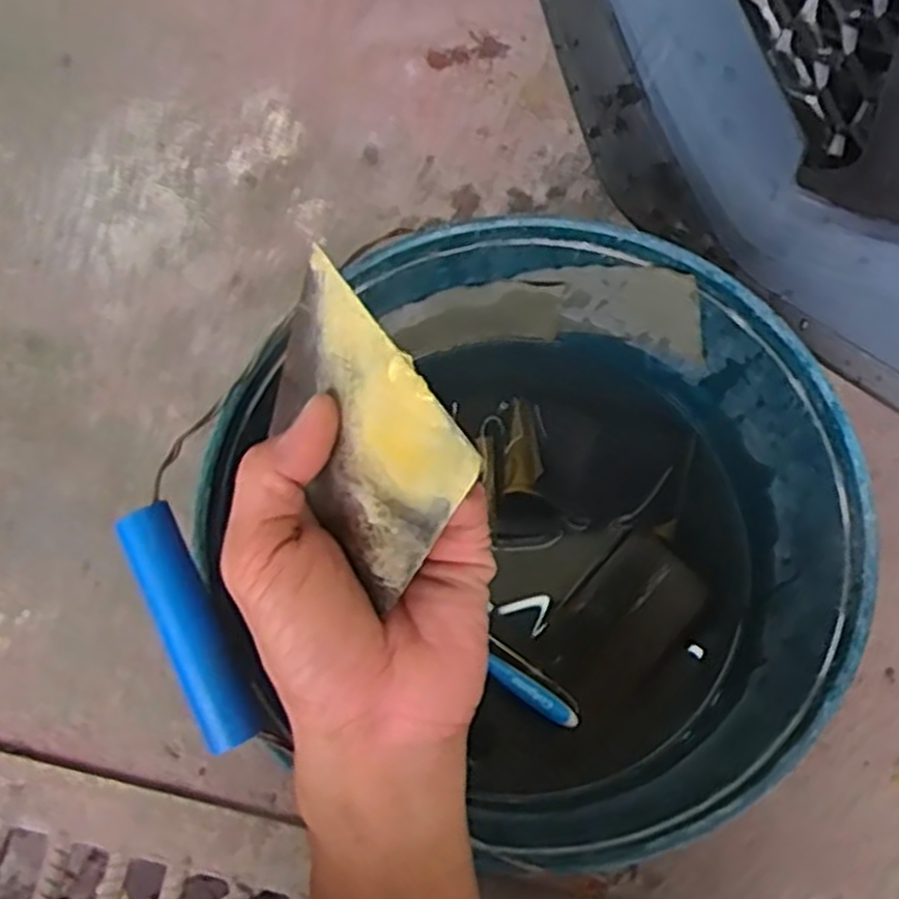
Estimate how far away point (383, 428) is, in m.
0.289
